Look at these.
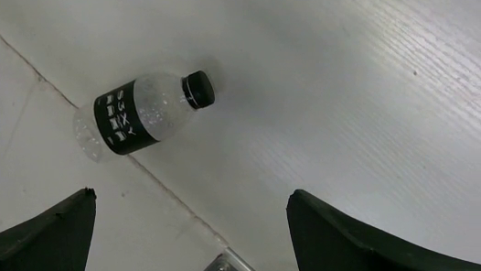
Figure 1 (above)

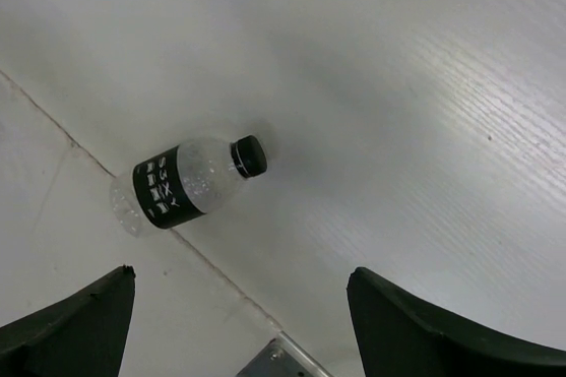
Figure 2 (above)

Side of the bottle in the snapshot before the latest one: left.
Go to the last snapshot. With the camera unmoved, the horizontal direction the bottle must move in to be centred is right.
